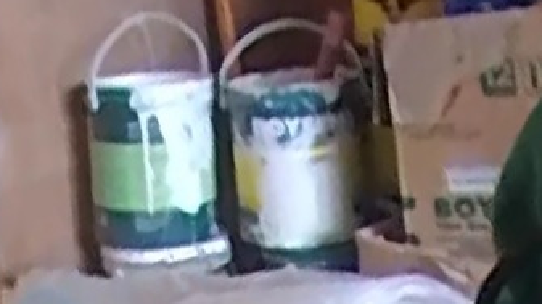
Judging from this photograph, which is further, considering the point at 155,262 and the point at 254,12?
the point at 254,12

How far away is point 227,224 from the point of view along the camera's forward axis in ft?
5.334

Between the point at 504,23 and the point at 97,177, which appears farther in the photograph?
the point at 97,177

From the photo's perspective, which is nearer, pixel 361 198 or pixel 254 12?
pixel 361 198

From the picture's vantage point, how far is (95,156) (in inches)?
62.96

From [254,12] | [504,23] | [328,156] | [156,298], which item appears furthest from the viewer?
[254,12]

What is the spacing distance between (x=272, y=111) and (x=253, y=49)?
0.272m

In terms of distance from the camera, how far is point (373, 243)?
4.735 feet

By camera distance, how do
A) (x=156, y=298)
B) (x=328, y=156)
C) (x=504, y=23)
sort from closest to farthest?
(x=504, y=23)
(x=156, y=298)
(x=328, y=156)

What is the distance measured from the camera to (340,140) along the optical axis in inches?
58.65

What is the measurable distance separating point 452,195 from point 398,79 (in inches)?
5.49

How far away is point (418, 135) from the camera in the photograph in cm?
132.0

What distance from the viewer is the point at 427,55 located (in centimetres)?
127.5

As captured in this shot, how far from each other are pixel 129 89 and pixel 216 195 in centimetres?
18.7

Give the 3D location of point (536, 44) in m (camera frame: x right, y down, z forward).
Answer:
(0.260, -0.106, 1.191)

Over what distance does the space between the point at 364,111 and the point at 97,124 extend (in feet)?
1.173

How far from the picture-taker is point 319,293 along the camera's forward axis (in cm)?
122.6

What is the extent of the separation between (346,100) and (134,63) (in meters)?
0.336

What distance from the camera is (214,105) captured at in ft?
5.247

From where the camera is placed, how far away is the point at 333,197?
59.30 inches

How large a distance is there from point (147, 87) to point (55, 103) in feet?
0.984

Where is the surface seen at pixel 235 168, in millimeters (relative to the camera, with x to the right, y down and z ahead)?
(-48, 22, 1599)

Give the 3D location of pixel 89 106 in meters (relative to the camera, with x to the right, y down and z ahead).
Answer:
(-0.248, -0.062, 1.596)
